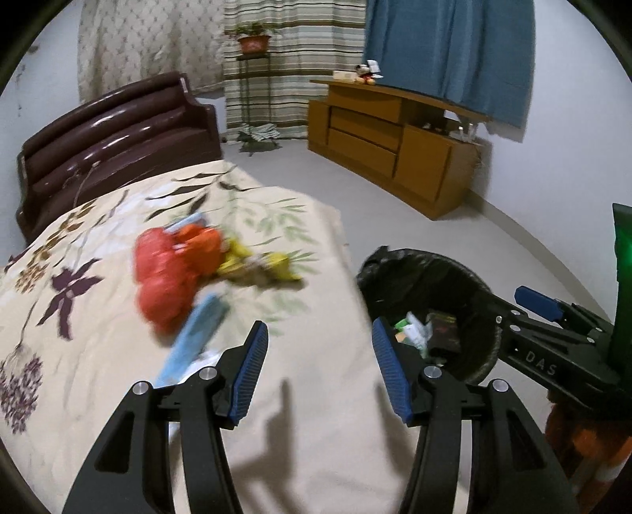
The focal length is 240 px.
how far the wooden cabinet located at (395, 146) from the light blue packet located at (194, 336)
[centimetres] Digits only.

148.3

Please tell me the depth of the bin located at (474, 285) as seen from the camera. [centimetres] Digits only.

34.3

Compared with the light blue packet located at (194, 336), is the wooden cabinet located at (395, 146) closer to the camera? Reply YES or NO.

NO.

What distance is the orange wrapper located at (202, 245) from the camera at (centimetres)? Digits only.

18.4

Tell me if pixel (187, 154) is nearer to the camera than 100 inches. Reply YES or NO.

YES.

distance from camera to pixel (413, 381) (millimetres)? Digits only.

73

